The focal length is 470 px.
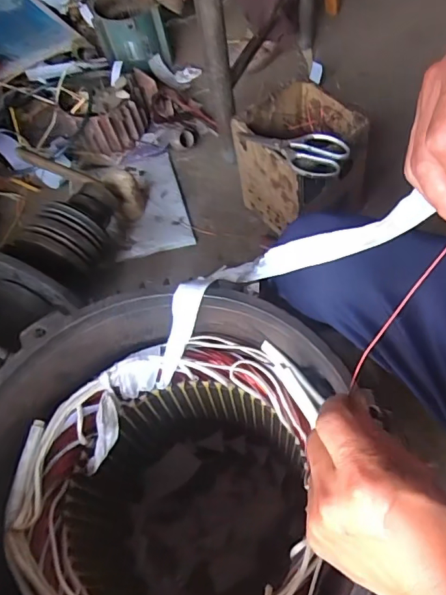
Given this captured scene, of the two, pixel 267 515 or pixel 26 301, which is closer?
pixel 267 515

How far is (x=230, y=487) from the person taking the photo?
0.79 m

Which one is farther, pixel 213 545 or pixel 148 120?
pixel 148 120

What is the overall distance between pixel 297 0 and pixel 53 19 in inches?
29.19

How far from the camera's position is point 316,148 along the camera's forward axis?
2.646 feet

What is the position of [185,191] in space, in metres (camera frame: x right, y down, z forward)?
(-0.080, -0.251, 1.158)

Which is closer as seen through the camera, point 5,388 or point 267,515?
point 5,388

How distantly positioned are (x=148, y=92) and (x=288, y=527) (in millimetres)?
1071

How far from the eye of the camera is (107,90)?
1.24 metres

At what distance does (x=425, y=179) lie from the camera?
25.0 cm

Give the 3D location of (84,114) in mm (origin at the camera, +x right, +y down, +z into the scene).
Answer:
(-322, -436, 1214)

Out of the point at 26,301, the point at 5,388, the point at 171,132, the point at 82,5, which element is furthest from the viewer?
the point at 82,5

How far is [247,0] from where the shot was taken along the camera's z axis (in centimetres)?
121.8

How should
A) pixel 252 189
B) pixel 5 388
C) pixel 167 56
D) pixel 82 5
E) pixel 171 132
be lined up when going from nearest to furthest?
pixel 5 388 → pixel 252 189 → pixel 171 132 → pixel 167 56 → pixel 82 5

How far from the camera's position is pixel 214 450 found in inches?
31.04

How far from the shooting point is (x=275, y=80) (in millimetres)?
1333

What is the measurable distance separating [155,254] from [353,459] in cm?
85.7

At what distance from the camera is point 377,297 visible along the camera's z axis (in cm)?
39.7

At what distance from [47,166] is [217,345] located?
0.81 metres

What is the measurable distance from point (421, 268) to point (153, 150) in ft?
3.11

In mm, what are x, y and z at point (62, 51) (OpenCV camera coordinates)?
(-435, -686, 1429)

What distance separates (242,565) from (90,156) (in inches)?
39.67

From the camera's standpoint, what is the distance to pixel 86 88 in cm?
126.6
